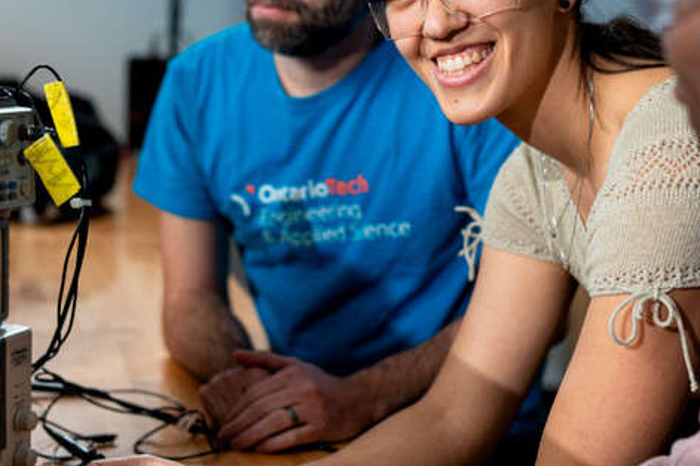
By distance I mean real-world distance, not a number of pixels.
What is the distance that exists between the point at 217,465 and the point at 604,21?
0.73m

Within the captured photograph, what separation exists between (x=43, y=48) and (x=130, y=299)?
2.00m

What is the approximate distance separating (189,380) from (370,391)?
11.3 inches

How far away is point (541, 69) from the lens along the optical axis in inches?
50.0

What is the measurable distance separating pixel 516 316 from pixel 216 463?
0.39 m

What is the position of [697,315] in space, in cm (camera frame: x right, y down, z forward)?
(32, 8, 105)

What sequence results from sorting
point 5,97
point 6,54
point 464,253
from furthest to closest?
point 6,54 → point 464,253 → point 5,97

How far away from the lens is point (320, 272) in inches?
69.9

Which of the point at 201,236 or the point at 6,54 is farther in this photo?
the point at 6,54

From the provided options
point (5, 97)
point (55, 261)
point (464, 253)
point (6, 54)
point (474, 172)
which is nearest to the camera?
point (5, 97)

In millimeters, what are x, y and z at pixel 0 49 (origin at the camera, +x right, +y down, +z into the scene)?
(-1160, -609, 3652)

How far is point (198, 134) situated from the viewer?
1882mm

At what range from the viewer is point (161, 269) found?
2248mm

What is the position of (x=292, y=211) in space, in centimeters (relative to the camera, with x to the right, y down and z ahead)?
(-9, -3, 177)

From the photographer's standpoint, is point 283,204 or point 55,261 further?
point 55,261

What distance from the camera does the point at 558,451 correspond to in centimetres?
107

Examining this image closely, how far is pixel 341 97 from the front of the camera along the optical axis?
1.80 m

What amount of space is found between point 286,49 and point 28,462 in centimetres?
82

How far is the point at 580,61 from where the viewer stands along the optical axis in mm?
1296

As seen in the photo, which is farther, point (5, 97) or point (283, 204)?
point (283, 204)

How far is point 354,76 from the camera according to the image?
1820 millimetres

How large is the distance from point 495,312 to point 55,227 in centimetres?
157

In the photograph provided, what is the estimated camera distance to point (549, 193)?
131cm
